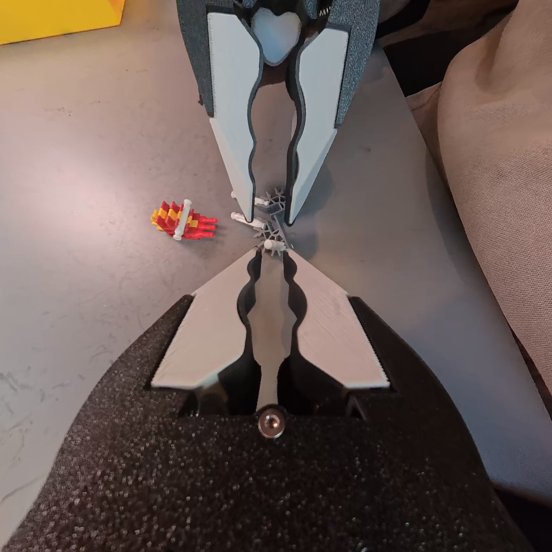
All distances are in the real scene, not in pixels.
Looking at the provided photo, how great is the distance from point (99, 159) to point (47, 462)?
24.4cm

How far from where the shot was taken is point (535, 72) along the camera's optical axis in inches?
5.06

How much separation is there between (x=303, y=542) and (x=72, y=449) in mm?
51

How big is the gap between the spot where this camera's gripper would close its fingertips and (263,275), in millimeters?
27

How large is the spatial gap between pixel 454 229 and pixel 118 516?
0.222m

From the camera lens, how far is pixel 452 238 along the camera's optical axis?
0.170 m

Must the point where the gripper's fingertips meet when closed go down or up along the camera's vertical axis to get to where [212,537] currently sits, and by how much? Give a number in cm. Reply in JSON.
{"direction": "down", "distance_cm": 5.7}

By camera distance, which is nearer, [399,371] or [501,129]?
[399,371]

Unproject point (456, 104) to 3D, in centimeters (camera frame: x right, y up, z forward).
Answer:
(13.0, 12.3, 16.6)

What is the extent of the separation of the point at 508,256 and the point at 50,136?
0.405 m

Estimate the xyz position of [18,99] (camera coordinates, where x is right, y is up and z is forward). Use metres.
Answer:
(-0.294, 0.202, 0.265)

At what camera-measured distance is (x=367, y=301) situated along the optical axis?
0.528 feet

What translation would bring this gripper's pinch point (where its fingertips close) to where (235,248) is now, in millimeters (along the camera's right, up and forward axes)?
(-32, 7, 30)

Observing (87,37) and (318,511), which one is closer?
(318,511)

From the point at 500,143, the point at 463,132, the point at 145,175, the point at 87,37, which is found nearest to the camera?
the point at 500,143

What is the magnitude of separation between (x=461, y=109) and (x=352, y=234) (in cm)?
11.1

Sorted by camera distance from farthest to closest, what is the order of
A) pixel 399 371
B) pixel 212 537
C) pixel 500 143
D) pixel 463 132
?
pixel 463 132 → pixel 500 143 → pixel 399 371 → pixel 212 537

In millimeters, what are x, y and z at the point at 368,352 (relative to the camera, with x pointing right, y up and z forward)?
(29, -24, 73)

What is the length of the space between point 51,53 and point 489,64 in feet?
1.540

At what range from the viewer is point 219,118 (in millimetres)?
129

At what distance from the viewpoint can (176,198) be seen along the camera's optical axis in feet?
0.666

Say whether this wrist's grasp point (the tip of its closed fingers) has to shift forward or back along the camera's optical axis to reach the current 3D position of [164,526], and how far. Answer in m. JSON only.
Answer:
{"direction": "back", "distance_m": 0.114}

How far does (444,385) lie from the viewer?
14.0 centimetres

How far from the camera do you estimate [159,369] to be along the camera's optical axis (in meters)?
0.068

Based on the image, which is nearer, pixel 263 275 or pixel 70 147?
pixel 263 275

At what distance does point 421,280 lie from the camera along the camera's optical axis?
162 millimetres

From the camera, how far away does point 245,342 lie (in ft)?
0.249
